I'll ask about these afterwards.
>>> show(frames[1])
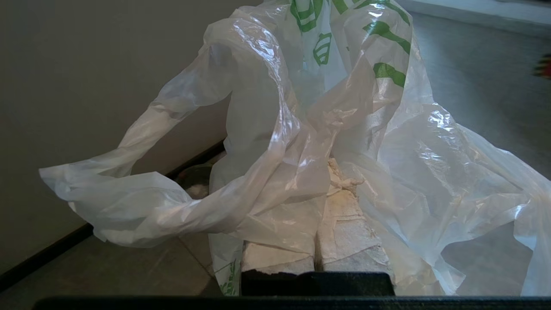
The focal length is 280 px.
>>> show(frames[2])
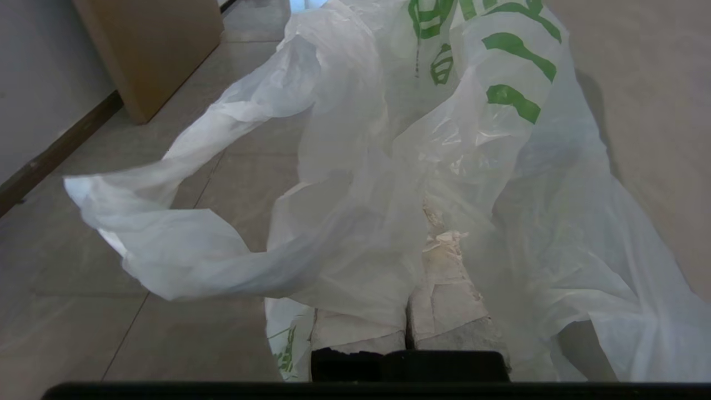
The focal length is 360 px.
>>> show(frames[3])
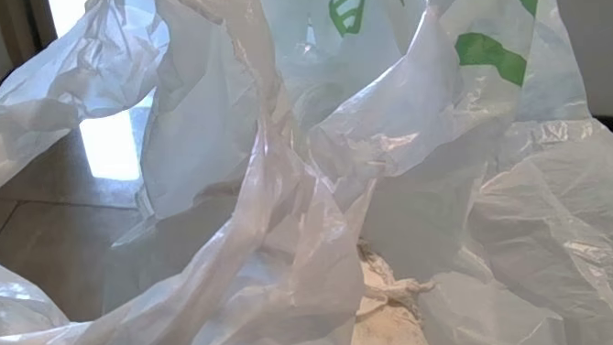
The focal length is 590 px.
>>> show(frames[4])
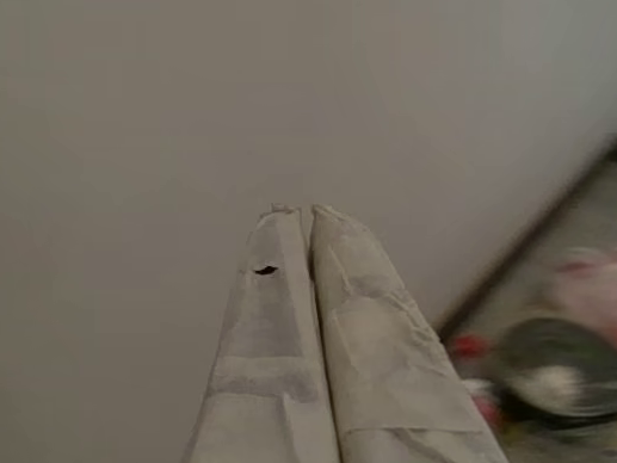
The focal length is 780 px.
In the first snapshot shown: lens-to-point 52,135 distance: 0.7 m.
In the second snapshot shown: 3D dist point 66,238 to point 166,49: 1.0 m.
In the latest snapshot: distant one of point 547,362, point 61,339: Point 547,362.
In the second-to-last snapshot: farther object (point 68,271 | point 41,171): Point 41,171.
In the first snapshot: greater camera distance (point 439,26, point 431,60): Point 439,26.
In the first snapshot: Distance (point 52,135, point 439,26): 2.4 m.
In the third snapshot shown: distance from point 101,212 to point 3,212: 0.2 m.
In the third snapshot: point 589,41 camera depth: 1.3 m.
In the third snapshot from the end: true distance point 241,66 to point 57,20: 0.8 m.
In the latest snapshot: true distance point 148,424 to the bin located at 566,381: 0.6 m.
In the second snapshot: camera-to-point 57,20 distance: 1.3 m.
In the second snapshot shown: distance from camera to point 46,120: 1.3 m.
